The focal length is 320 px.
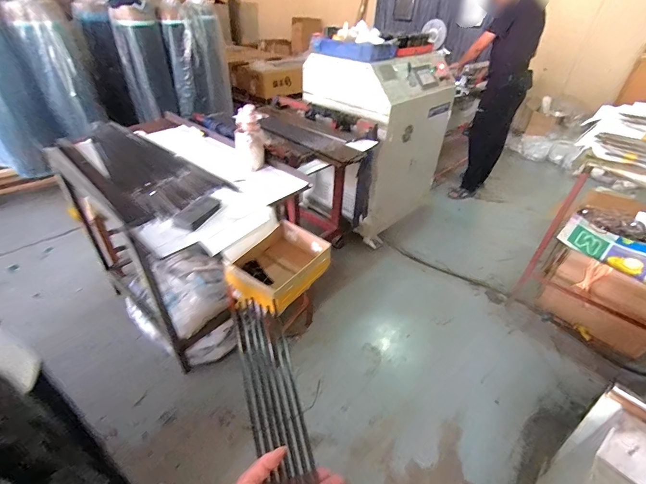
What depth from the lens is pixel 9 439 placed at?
50.4 cm

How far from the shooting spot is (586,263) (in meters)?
1.75

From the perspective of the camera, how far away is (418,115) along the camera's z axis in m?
1.98

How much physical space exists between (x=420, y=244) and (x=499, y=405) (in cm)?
115.0

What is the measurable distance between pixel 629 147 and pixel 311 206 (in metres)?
1.84

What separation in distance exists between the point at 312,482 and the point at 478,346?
1.60m

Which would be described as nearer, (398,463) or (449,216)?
(398,463)

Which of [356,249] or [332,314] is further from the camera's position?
[356,249]

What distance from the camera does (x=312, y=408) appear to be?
4.620ft

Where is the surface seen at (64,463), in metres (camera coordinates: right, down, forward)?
(-0.474, 0.406, 0.595)

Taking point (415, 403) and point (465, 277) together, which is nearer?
point (415, 403)

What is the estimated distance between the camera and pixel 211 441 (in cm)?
131.9

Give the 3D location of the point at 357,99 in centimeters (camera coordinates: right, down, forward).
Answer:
(19.4, -79.8, 181.1)

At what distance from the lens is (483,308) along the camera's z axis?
1975mm

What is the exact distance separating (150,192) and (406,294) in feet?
4.90

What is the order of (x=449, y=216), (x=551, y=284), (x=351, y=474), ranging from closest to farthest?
(x=351, y=474), (x=551, y=284), (x=449, y=216)

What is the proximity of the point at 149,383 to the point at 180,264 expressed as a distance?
638mm

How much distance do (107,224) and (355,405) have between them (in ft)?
5.55

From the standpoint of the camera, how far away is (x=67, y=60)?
2.09m

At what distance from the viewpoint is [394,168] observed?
6.954ft

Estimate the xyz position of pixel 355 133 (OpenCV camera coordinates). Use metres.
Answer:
(0.182, -0.603, 1.796)

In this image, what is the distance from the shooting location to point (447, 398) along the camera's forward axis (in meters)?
1.49

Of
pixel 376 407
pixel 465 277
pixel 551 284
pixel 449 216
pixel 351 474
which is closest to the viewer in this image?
pixel 351 474
